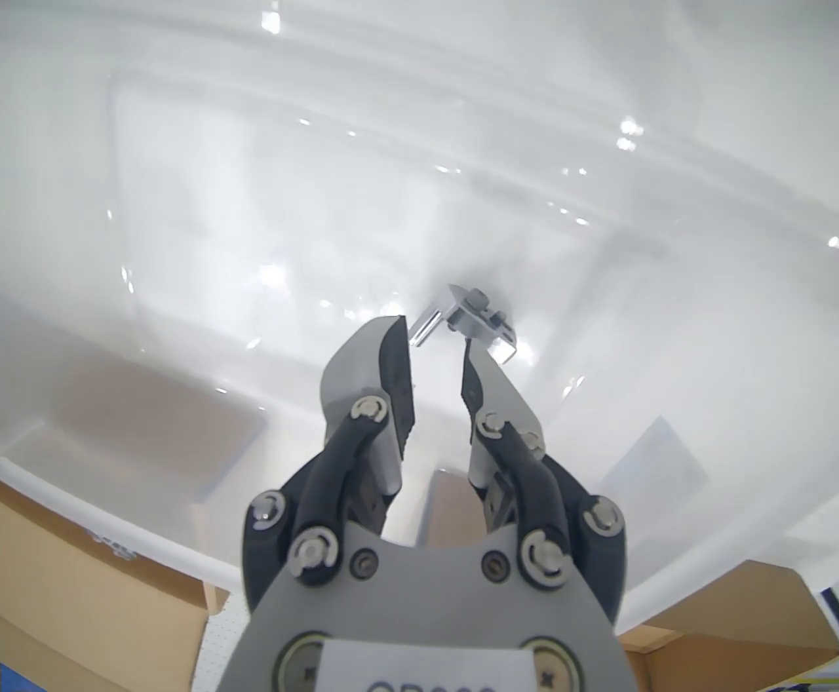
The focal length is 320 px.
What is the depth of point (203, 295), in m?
0.171
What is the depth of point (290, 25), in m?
0.107
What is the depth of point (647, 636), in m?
0.280
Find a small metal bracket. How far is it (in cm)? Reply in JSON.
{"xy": [474, 321], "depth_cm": 13.1}
